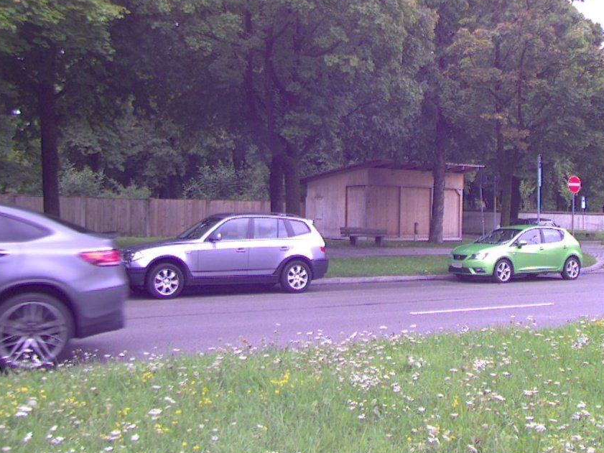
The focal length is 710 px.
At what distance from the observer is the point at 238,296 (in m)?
13.0

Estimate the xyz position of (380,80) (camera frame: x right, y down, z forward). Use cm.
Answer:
(209, -373, 1849)

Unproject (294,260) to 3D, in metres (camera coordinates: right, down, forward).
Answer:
(-0.14, 0.68, 14.96)

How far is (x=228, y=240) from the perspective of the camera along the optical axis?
14.2m

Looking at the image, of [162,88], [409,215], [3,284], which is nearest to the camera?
[3,284]

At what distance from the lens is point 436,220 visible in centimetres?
3056

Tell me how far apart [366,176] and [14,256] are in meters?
28.2

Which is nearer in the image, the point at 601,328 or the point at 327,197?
the point at 601,328

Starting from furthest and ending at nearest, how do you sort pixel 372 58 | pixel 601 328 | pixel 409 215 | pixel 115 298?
pixel 409 215 > pixel 372 58 > pixel 601 328 > pixel 115 298

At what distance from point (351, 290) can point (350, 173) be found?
21.6 m

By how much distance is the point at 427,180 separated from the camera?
3586cm

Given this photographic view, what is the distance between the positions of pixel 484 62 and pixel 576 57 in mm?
2670

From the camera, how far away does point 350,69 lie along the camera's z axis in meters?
18.5

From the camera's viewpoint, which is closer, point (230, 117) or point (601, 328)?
point (601, 328)

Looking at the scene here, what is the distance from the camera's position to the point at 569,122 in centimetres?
2073

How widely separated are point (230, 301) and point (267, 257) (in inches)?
109

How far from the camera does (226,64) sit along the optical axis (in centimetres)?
1723

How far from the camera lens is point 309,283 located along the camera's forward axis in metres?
15.3

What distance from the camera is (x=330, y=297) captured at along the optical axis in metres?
12.6

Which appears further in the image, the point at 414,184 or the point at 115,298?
the point at 414,184

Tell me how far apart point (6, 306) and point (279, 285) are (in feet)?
29.1

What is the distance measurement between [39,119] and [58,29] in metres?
9.91

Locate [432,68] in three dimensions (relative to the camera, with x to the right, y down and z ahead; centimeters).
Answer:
(499, -579, 2646)
